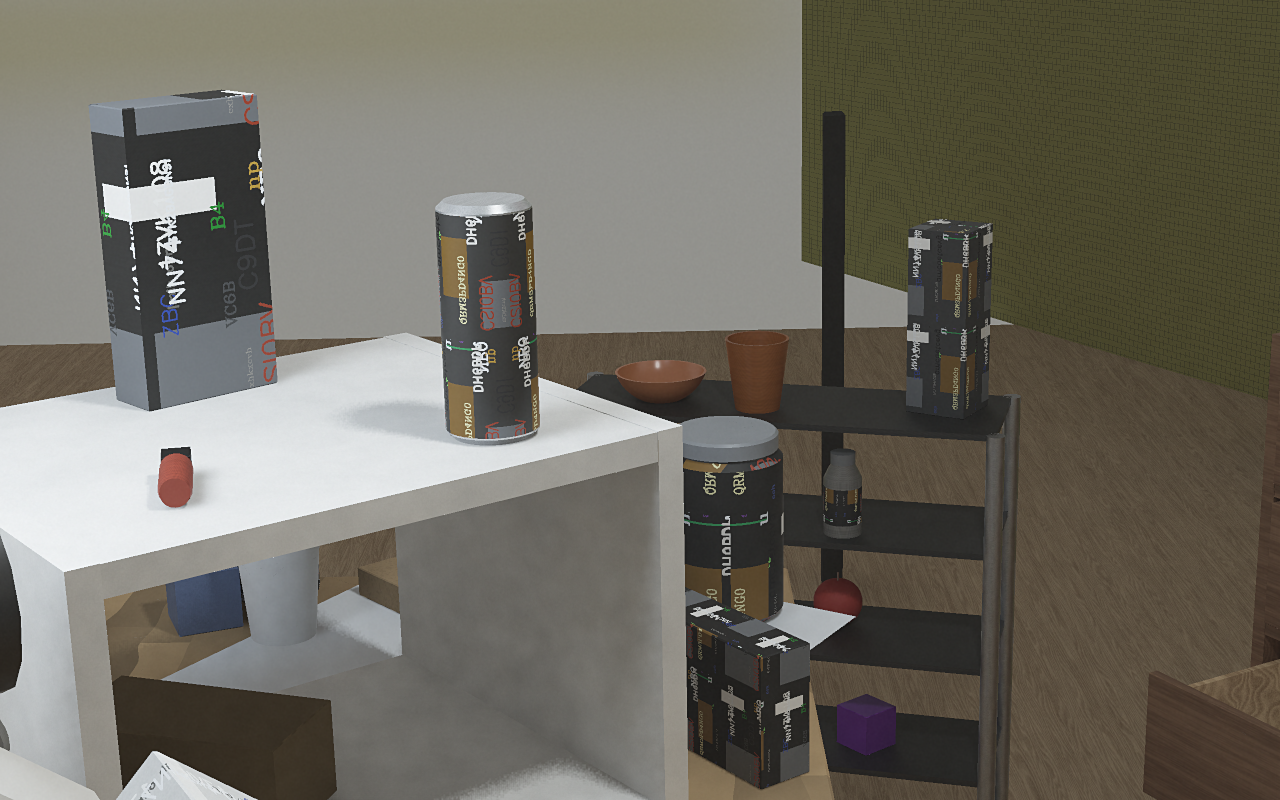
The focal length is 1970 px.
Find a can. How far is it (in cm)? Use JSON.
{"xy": [488, 317], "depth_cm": 106.9}
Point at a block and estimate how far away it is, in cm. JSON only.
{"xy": [206, 602], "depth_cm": 149.6}
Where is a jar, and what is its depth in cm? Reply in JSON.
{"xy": [734, 513], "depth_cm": 145.9}
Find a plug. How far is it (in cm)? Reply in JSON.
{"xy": [175, 476], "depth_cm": 99.3}
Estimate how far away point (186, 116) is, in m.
1.156
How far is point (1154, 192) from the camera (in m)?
5.273
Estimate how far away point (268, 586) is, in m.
1.456
